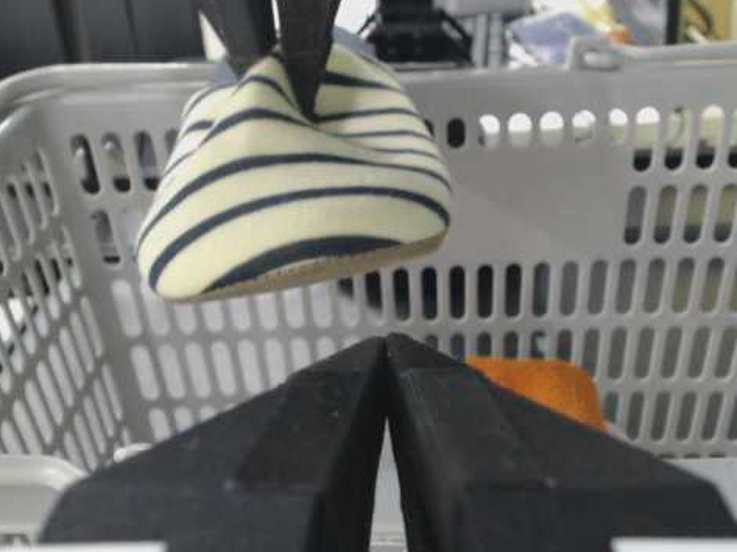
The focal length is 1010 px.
Find the depth of the spot at pixel (259,234). A rough figure will do.
227 mm

When you look at this picture and think about how far things are from the camera, which would you say is nearer, the spot at pixel (351,180) or the spot at pixel (214,315)?
the spot at pixel (351,180)

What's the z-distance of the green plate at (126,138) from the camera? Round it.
not in frame

